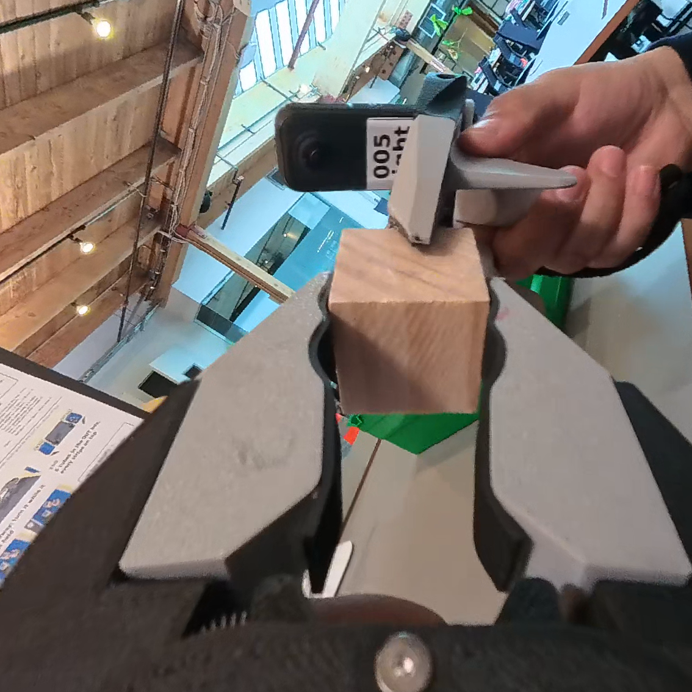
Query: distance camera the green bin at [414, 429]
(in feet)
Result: Depth: 2.0 ft.
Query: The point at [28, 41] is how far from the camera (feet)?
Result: It's 11.4 ft away.
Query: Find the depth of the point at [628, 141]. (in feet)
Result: 0.7 ft or so.
